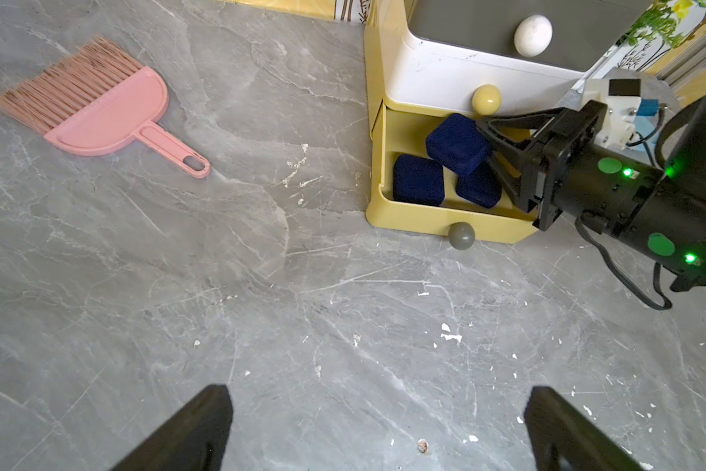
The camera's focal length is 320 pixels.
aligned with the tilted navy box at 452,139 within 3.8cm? Nope.
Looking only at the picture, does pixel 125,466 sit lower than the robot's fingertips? Yep.
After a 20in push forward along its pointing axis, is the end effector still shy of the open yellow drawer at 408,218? Nope.
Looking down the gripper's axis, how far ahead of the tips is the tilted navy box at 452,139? That'd be 11in.
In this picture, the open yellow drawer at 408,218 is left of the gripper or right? Looks like right.
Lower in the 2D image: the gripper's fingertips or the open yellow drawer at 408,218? In the 2D image, the gripper's fingertips appear lower than the open yellow drawer at 408,218.
